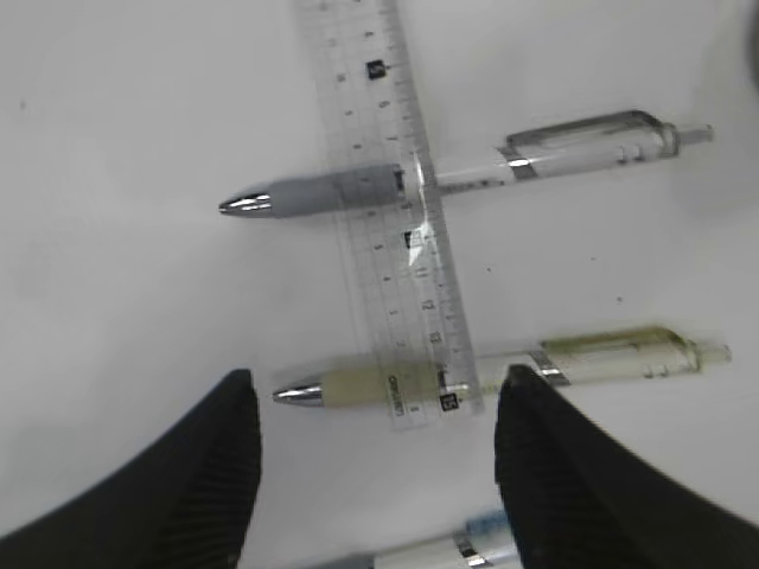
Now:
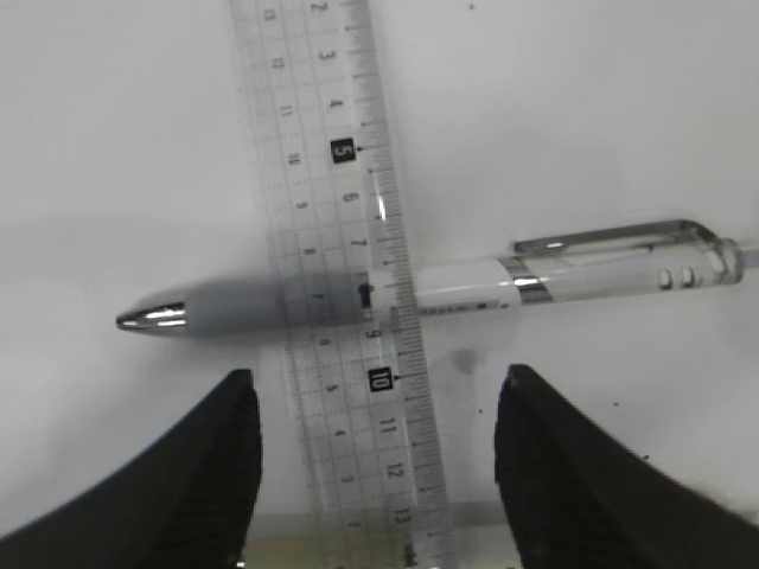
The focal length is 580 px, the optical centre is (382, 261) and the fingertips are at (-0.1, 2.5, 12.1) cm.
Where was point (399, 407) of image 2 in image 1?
[428, 258]
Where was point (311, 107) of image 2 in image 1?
[350, 38]
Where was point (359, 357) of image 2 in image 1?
[397, 223]
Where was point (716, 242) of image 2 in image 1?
[659, 126]
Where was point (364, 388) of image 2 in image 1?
[402, 246]
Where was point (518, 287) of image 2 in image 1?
[512, 167]
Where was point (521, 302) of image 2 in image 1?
[514, 179]
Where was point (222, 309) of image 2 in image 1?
[296, 192]
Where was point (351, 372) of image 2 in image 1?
[392, 235]
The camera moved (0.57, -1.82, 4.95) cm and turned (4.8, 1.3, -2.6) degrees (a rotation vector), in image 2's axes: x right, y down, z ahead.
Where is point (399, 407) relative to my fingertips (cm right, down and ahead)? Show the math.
Match in image 1: (428, 258)
Lens distortion: small
With the camera's turn undone = (428, 258) rotated by (-4.8, -1.3, 2.6) degrees = (414, 308)
Disparity in y = 308 - 407 = -99 px
Pixels from centre = 308 - 261 = 47 px
Depth = (focal length * move down - pixels from centre * move ahead) / disparity = (580 * (-1.82) - 47 * 4.95) / (-99) = (-1055.6 - 232.65) / (-99) = -1288.25 / (-99) = 13.0 cm
Right of the camera = (x - centre x) * depth / focal length = (399 - 382) * 13.0 / 580 = 0.4 cm
Down from the camera = (y - centre y) * depth / focal length = (407 - 261) * 13.0 / 580 = 3.3 cm
From the fingertips = (right, down, depth) - fingertips = (0.4, 3.3, 13.0) - (-0.1, 2.5, 12.1) = (0.5, 0.8, 0.9) cm
Would the fingertips close on that exact spot? maybe
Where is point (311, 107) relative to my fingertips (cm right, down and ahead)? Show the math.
Match in image 1: (350, 38)
Lens distortion: small
With the camera's turn undone = (350, 38) rotated by (-4.8, -1.3, 2.6) degrees = (347, 90)
Disparity in x = 347 - 311 = 36 px
Pixels from centre = 347 - 382 = -35 px
Depth = (focal length * move right - pixels from centre * move ahead) / disparity = (580 * 0.57 - (-35) * 4.95) / 36 = (330.6 - (-173.25)) / 36 = 503.85 / 36 = 14.0 cm
Right of the camera = (x - centre x) * depth / focal length = (311 - 382) * 14.0 / 580 = -1.7 cm
Down from the camera = (y - centre y) * depth / focal length = (107 - 261) * 14.0 / 580 = -3.7 cm
From the fingertips = (right, down, depth) - fingertips = (-1.7, -3.7, 14.0) - (-0.1, 2.5, 12.1) = (-1.6, -6.2, 1.9) cm
Would the fingertips close on that exact spot? no
